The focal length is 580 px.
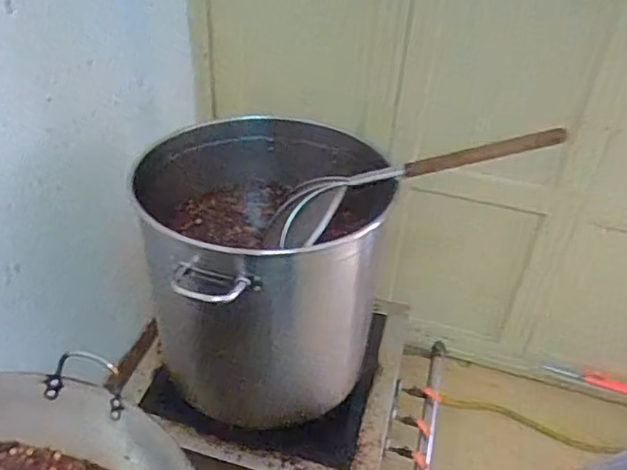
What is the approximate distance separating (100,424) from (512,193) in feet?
3.371

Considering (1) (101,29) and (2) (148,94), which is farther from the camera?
(2) (148,94)

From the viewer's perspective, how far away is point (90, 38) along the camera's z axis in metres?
1.276

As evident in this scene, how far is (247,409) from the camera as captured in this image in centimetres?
119.3

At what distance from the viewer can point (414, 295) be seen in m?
1.574

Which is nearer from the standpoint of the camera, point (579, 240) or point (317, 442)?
point (317, 442)

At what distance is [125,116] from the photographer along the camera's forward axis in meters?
1.485

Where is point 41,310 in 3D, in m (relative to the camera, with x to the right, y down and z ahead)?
(-0.583, 0.161, 1.202)

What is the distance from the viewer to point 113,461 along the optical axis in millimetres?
749

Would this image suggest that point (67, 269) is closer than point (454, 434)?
Yes

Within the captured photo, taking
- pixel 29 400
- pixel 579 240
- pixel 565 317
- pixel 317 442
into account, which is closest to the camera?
pixel 29 400

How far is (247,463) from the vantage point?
111.1cm

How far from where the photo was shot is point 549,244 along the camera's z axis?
1445mm

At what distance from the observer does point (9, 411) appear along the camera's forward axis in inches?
29.31

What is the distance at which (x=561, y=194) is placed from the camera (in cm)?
132.4

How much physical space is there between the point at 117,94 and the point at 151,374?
2.304ft

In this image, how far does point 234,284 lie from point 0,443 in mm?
390

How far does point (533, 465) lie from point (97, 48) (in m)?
1.524

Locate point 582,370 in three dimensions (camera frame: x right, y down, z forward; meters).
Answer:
(0.717, 0.364, 1.599)

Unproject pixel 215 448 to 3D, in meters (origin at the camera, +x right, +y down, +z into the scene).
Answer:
(-0.196, 0.426, 1.132)

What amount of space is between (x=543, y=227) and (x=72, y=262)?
1.088 metres

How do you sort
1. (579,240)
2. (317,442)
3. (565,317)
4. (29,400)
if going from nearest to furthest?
(29,400)
(317,442)
(579,240)
(565,317)

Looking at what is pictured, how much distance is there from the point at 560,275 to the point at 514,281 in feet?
0.355
